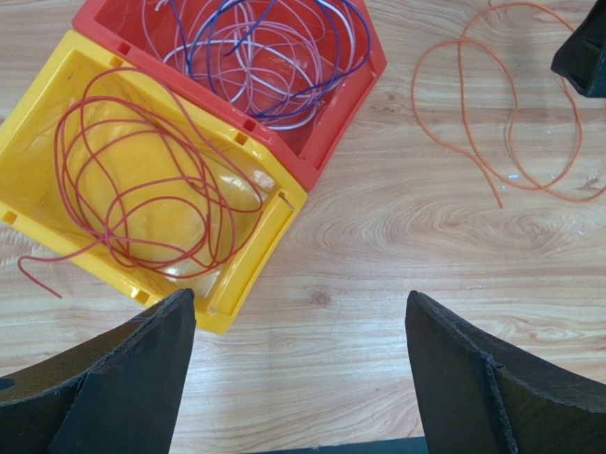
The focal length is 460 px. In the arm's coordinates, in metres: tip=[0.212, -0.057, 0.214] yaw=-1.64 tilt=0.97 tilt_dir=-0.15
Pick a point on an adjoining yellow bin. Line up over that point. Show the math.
Adjoining yellow bin: pixel (252, 257)
Going straight down, the gripper lands at: (266, 292)
Gap right in the picture ~ -0.013 m
Gap up in the picture ~ 0.025 m
Picture right, in the arm's axes = (cos(yaw), sin(yaw)) = (cos(-1.64), sin(-1.64)) = (-0.069, -0.998)
Picture up, in the arm's axes = (-sin(yaw), cos(yaw)) = (0.998, -0.069)
Move = gap right * picture right + gap up * picture up = -0.013 * (-0.069, -0.998) + 0.025 * (0.998, -0.069) = (0.026, 0.011) m
Goal = tip + move = (0.212, -0.057) + (0.026, 0.011) = (0.238, -0.046) m
Length of the move = sqrt(0.026**2 + 0.011**2) = 0.028 m
Lined up before moving (within 0.02 m)? 0.028 >= 0.02, so no
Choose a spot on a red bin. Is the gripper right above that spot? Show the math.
Red bin: pixel (347, 120)
Going straight down, the gripper lands at: (266, 292)
Gap right in the picture ~ 0.055 m
Gap up in the picture ~ 0.128 m
Picture right, in the arm's axes = (cos(yaw), sin(yaw)) = (cos(-1.64), sin(-1.64)) = (-0.069, -0.998)
Picture up, in the arm's axes = (-sin(yaw), cos(yaw)) = (0.998, -0.069)
Move = gap right * picture right + gap up * picture up = 0.055 * (-0.069, -0.998) + 0.128 * (0.998, -0.069) = (0.124, -0.064) m
Goal = tip + move = (0.212, -0.057) + (0.124, -0.064) = (0.336, -0.121) m
Length of the move = sqrt(0.124**2 + (-0.064)**2) = 0.140 m
Lined up (within 0.02 m)? 0.140 >= 0.02, so no
